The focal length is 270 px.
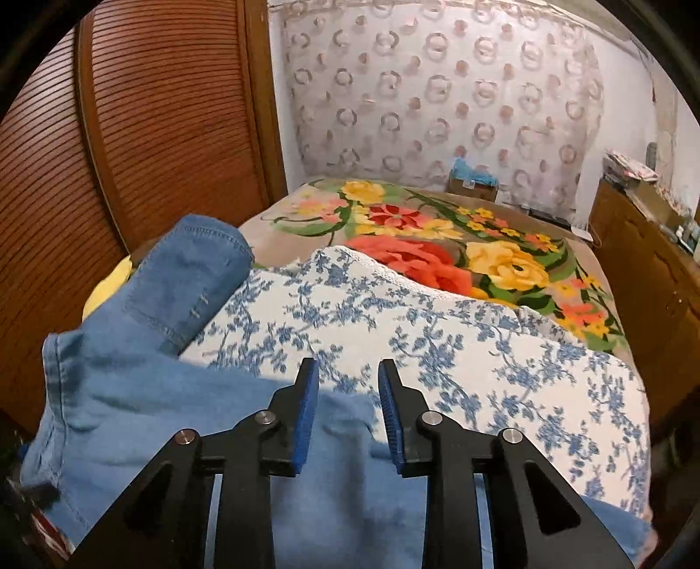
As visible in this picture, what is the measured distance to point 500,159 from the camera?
4.671 ft

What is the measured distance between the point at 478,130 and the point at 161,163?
1720 mm

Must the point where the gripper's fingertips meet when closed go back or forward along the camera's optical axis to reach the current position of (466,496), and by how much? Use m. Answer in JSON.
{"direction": "back", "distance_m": 0.078}

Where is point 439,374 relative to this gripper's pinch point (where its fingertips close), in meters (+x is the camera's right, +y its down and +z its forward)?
(0.071, 0.023, 0.076)

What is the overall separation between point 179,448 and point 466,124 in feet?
6.321

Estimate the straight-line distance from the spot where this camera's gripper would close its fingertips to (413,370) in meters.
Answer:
0.097

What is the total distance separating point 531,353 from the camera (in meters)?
0.208

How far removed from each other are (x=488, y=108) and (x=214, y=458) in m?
1.935

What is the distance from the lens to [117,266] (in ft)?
1.599

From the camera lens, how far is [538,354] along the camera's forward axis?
207 millimetres

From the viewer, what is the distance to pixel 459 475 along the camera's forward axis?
5.8 centimetres

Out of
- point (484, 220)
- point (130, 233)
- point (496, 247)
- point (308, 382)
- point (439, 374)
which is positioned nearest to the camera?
point (308, 382)

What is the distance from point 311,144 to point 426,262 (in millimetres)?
1568

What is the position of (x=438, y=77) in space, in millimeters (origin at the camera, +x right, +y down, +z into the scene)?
(558, -1379, 1220)

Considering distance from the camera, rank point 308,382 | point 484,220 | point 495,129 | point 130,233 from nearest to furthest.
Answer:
point 308,382 → point 130,233 → point 484,220 → point 495,129

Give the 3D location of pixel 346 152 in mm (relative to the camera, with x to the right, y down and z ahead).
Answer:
(-16, -1061, 1787)

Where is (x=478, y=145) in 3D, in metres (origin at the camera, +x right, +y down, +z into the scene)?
(0.842, -0.999, 1.436)

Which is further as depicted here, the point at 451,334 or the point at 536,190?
the point at 536,190

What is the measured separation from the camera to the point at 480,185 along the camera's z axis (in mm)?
1435

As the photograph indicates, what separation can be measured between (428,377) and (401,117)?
71.59 inches

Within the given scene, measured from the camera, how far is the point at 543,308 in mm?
635

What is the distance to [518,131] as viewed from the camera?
1242mm

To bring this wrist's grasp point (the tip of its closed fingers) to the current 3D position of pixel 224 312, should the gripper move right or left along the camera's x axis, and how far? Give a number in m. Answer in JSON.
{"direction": "left", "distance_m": 0.139}

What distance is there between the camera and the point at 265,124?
1037mm

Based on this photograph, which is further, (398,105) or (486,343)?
(398,105)

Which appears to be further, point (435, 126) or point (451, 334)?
point (435, 126)

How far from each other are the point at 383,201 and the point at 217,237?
93.5 centimetres
